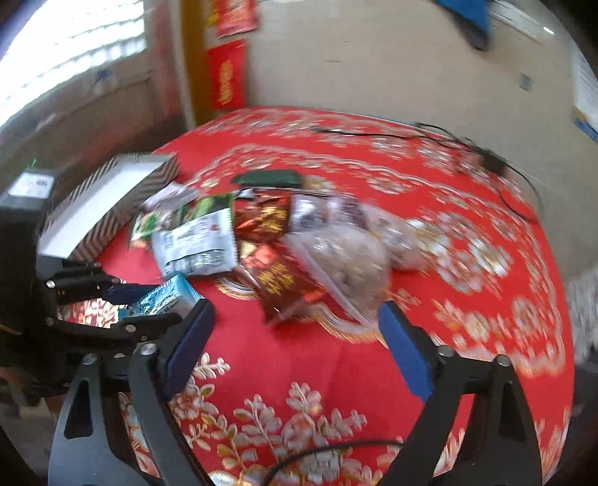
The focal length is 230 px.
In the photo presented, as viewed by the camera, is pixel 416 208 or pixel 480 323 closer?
pixel 480 323

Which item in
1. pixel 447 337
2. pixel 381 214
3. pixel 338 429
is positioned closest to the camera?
pixel 338 429

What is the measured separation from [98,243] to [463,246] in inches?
17.59

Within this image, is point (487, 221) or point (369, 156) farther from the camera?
point (369, 156)

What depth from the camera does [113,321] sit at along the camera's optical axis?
161 mm

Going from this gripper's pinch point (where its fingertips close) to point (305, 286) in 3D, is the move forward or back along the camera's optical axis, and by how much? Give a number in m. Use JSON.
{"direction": "forward", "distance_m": 0.034}

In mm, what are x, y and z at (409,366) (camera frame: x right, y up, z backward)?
(45, -48, -74)

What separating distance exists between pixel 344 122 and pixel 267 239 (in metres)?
0.430

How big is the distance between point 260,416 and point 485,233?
12.65 inches

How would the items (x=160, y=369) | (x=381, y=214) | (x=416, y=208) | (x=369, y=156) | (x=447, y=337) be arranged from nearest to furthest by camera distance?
1. (x=160, y=369)
2. (x=447, y=337)
3. (x=381, y=214)
4. (x=416, y=208)
5. (x=369, y=156)

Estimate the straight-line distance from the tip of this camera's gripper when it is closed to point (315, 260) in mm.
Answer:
55

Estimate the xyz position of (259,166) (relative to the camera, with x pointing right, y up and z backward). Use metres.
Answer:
(-0.056, 0.122, -0.340)

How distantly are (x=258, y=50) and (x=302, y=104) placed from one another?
23.9cm

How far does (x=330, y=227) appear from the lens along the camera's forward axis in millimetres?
190

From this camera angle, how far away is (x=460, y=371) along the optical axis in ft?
0.184

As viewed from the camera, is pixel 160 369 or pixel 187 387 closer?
pixel 160 369

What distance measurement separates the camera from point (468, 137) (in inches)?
17.86

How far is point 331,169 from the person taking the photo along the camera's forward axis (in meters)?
0.328

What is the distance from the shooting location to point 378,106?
1.729 ft

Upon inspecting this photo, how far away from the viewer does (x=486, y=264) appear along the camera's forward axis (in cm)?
19.5

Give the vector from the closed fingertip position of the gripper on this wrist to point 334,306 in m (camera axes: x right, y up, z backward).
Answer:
(0.030, -0.013, -0.049)

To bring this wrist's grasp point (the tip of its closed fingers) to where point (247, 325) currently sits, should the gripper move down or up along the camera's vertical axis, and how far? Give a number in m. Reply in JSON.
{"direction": "down", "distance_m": 0.027}

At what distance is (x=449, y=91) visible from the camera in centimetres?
40.0

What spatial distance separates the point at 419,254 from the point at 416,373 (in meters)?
0.139

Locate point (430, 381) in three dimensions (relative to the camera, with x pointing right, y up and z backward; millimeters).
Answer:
(45, -46, -58)

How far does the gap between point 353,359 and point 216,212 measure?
17.6 cm

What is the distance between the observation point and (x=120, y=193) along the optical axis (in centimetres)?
31.6
